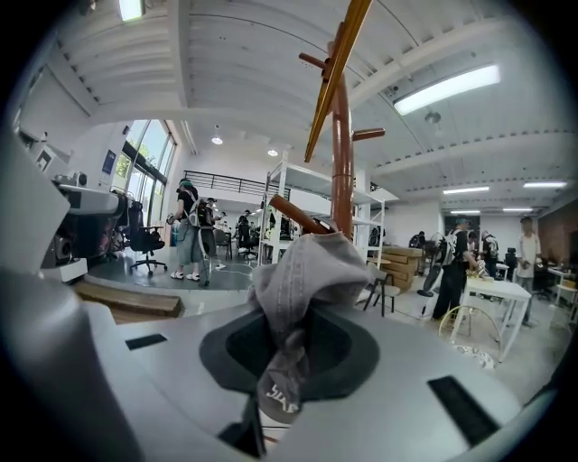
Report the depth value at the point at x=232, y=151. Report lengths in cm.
650 cm

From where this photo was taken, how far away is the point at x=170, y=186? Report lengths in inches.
184 in

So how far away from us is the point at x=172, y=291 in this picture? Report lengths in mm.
1359 mm

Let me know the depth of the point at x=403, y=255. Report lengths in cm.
239 cm

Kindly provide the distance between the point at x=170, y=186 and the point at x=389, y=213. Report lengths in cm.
931 cm

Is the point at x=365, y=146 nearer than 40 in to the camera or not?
Nope

